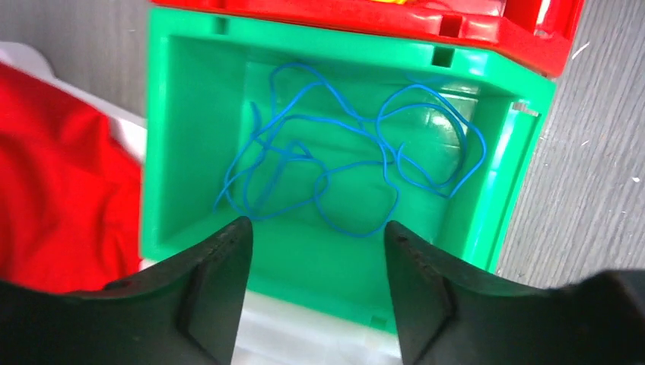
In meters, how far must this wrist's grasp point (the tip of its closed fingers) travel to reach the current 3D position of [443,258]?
0.065

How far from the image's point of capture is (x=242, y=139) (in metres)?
0.222

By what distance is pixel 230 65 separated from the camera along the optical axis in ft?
0.618

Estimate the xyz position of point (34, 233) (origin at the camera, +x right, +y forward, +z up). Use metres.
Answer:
(-0.234, 0.265, -0.040)

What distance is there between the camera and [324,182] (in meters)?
0.217

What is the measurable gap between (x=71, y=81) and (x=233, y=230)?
0.730 ft

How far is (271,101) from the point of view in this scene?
212mm

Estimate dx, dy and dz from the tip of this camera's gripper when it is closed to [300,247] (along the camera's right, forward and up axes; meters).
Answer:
(-0.010, 0.039, -0.018)

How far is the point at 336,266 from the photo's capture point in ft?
0.574

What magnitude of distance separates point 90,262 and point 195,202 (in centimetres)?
15.4

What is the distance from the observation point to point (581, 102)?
175 mm

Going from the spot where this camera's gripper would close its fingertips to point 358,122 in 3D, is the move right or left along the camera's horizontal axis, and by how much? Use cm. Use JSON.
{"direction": "right", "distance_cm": 2.5}

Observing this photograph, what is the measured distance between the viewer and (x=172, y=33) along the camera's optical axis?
138 mm

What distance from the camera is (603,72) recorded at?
17.0cm

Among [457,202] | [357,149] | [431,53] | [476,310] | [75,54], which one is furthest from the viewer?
[75,54]

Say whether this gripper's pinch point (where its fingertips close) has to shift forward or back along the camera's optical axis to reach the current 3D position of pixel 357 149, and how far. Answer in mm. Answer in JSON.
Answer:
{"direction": "forward", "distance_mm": 57}

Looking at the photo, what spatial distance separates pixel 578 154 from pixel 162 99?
21.8 cm

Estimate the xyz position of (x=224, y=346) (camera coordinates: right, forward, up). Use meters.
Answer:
(-0.032, 0.107, -0.053)

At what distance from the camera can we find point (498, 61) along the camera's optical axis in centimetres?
11.6

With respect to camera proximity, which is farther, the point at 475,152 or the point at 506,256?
the point at 506,256

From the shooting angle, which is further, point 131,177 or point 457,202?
point 131,177

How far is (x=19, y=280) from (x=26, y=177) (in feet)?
0.359

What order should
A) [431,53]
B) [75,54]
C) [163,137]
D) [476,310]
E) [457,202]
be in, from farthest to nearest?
1. [75,54]
2. [457,202]
3. [163,137]
4. [431,53]
5. [476,310]

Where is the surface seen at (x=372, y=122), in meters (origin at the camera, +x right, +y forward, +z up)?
(0.030, 0.200, 0.038)

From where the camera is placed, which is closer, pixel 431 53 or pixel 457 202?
pixel 431 53

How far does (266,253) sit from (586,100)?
190 millimetres
